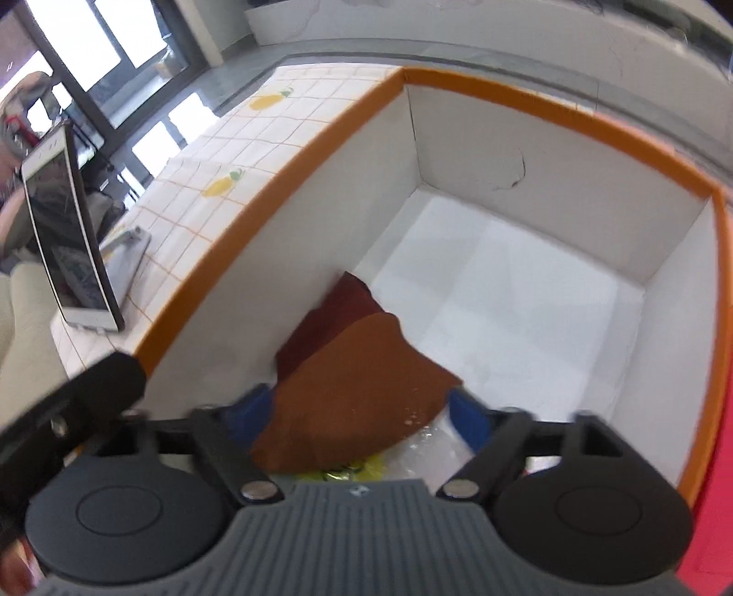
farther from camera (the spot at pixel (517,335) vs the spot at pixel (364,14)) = the spot at pixel (364,14)
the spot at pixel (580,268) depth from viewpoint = 8.5 inches
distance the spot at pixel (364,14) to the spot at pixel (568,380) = 72.9 inches
